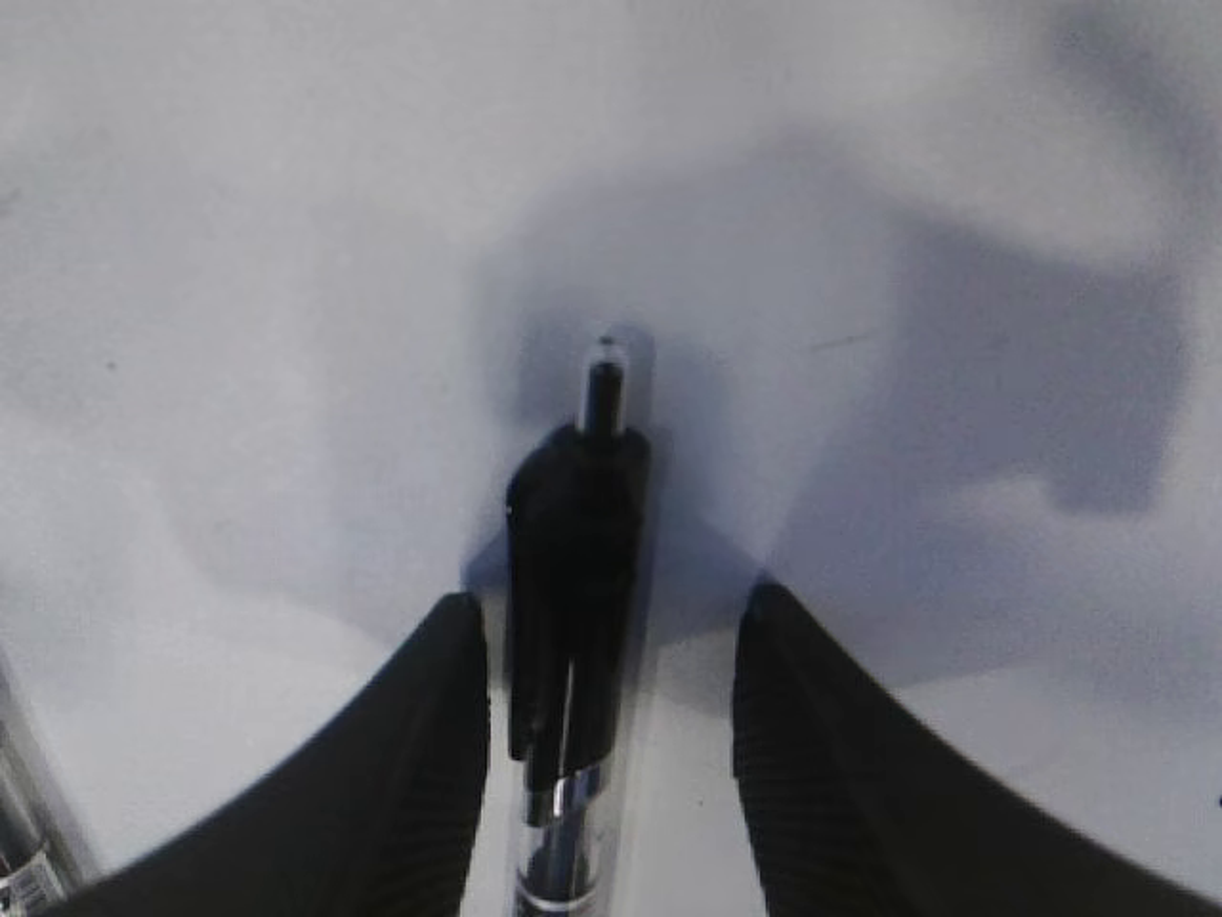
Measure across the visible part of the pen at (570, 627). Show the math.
True size ~ 1.4 cm
Edge pixels: (509, 621), (625, 633)
Size in pixels = sqrt((625 - 509)**2 + (633 - 621)**2) = 117 px
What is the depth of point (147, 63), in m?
0.097
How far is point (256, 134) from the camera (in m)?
0.099
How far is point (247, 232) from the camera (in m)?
0.103
